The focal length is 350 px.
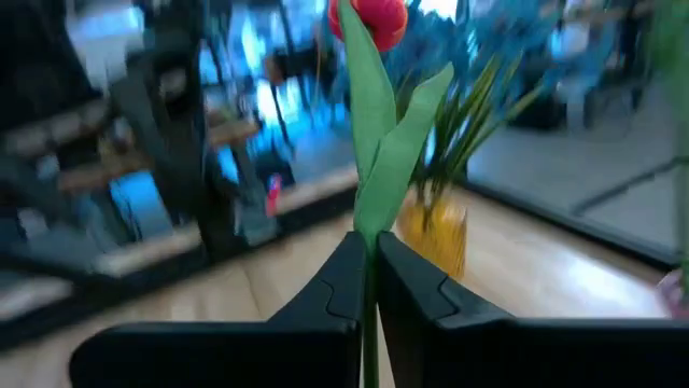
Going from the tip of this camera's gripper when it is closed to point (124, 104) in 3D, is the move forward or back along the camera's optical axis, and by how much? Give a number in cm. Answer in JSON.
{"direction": "forward", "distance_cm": 11.5}

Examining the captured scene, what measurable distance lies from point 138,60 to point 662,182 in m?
2.57

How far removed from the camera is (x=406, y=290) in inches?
2.85

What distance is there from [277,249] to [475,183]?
32.4cm

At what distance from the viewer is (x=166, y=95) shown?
27.0cm

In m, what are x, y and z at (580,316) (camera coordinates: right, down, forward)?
(0.210, 0.111, 0.306)

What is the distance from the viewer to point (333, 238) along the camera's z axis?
515 millimetres

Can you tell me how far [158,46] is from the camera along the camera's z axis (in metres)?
0.25

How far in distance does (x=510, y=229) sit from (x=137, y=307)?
50.1 cm

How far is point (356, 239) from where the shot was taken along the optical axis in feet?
0.32

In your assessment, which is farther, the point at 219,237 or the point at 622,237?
the point at 219,237

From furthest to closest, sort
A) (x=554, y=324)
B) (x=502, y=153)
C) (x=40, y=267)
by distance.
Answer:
1. (x=502, y=153)
2. (x=40, y=267)
3. (x=554, y=324)

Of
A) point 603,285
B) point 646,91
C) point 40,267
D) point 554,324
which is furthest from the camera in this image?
point 646,91

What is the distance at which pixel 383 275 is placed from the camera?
90mm

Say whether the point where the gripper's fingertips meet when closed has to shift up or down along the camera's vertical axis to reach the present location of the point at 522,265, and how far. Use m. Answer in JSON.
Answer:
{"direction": "down", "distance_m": 0.063}

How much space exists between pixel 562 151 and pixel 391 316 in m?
2.98

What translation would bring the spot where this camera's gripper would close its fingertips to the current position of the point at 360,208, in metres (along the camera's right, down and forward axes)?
(-0.005, -0.013, 0.004)

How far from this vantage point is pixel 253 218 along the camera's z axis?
21.88 inches

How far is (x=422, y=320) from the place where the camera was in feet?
0.21

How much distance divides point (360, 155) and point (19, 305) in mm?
664

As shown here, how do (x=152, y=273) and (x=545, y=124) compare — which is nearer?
(x=152, y=273)

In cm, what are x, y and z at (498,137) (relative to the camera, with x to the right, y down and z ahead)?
(139.1, -47.2, 310.3)

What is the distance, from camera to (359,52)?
128 millimetres

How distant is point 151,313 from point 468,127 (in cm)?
43.8

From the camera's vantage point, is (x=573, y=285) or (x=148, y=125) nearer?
(x=148, y=125)

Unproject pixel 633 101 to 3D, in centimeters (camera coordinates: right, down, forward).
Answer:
(252.3, -76.7, 300.2)

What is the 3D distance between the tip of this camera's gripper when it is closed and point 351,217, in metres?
0.45
